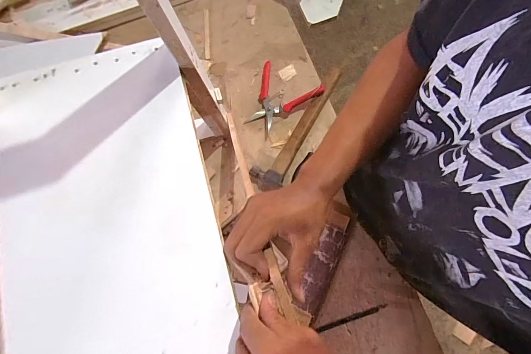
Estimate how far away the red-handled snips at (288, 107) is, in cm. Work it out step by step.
Edges: (271, 64), (246, 121)
Actual size ≈ 14.2 cm
Apparent size = √((271 - 246)² + (121 - 64)²) = 62 px
Focal length ≈ 320 px
Depth = focal length · actual size / apparent size = 320 · 14.2 / 62 = 73.3 cm
